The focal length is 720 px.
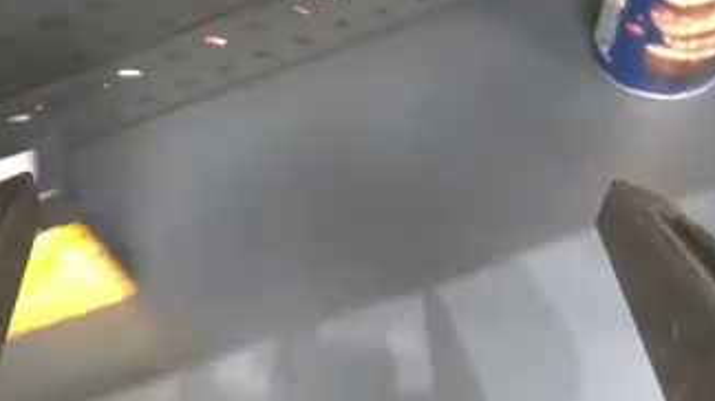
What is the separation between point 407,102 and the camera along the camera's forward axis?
41.7cm

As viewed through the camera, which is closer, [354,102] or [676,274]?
[676,274]

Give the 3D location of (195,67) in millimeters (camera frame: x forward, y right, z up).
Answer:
(411, -94, 76)

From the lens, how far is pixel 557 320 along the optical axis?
34.4cm

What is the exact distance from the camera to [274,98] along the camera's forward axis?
1.399ft

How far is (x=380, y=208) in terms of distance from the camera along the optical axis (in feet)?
1.254

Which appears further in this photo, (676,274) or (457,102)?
(457,102)

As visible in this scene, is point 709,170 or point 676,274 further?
point 709,170

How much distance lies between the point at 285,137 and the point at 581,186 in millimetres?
158

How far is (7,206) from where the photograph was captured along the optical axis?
0.109m

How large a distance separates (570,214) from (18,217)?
0.305 meters

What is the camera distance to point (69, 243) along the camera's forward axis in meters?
0.302

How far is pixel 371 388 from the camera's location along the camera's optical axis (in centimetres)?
33.2

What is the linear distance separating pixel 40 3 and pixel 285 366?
21.1 cm

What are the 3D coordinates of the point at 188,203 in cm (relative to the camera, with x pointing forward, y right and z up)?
(39.3, -9.5, -0.3)

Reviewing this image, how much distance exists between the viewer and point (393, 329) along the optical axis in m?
0.347

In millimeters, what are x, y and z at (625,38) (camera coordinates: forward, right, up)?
(386, 130, 79)

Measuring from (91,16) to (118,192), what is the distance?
99 mm

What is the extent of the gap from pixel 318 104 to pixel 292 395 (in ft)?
0.562

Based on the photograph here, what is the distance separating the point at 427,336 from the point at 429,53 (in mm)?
173

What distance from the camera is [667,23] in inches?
14.35
